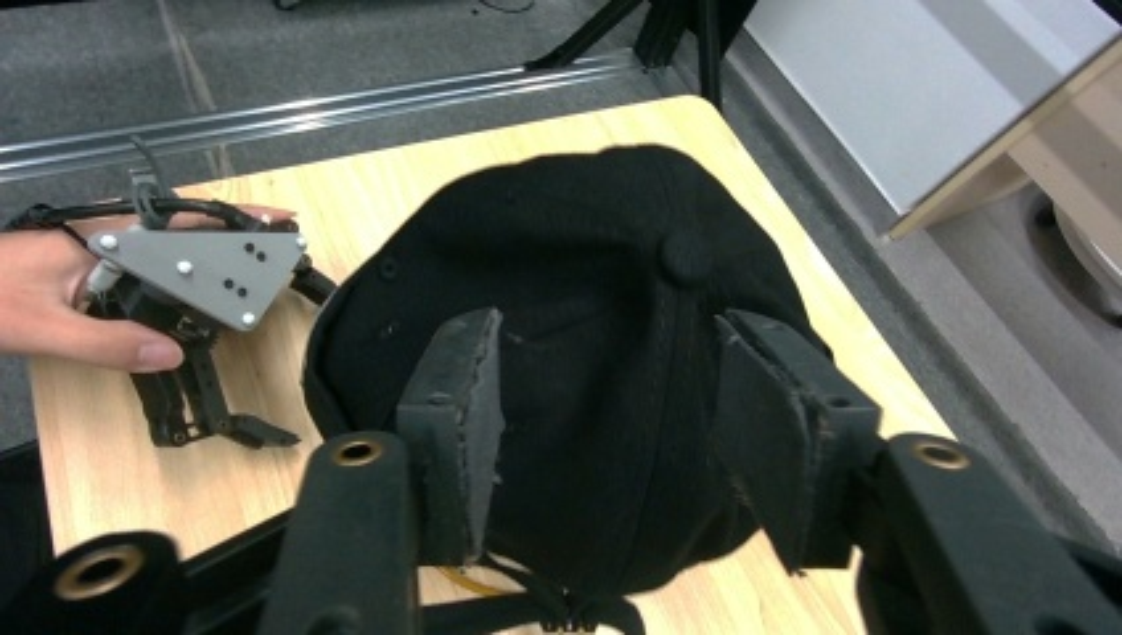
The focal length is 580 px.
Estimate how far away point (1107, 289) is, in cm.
149.7
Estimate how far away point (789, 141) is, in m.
1.583
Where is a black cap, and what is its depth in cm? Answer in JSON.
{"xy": [604, 244], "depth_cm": 16.3}
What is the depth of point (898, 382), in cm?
48.4
